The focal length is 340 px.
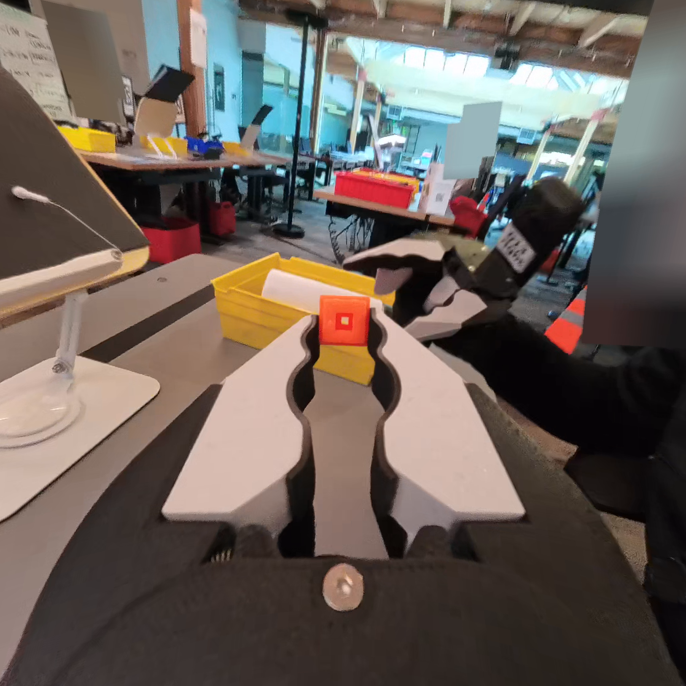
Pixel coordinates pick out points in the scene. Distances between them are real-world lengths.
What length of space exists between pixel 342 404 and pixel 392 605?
0.441m

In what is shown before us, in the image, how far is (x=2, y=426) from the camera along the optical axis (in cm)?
35.3

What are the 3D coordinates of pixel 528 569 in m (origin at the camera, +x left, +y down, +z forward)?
(-0.030, 0.037, 0.053)

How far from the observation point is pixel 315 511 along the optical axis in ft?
1.103

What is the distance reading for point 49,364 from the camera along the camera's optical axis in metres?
0.453

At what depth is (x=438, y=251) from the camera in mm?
313

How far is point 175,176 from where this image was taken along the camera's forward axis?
2.390m

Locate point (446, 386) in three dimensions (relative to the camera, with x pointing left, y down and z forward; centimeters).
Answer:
(-2.9, 1.2, 9.2)

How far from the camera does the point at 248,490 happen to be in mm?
66

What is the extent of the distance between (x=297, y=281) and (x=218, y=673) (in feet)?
1.652

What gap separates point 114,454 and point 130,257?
22.1 centimetres

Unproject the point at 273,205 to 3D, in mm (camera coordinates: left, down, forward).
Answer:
(980, -1963, 4915)

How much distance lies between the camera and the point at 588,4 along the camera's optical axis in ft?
10.174

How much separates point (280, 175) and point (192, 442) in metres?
5.641

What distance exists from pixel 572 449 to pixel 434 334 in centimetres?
167.6

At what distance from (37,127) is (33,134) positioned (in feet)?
0.038

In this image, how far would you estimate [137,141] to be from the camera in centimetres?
262.9

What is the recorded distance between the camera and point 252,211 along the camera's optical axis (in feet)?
13.457
